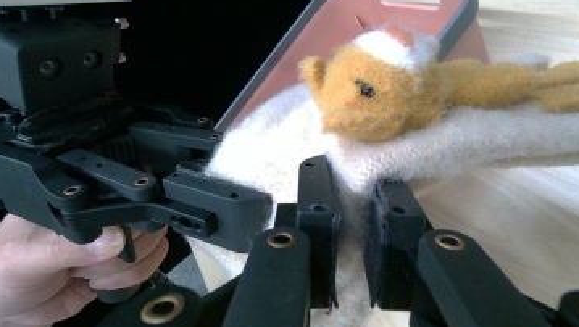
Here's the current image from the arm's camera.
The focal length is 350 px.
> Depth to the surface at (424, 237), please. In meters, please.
0.067
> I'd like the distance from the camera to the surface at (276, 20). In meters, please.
0.903
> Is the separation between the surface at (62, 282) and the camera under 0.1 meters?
No
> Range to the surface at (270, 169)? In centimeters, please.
11.2
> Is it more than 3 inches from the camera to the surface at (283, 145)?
Yes
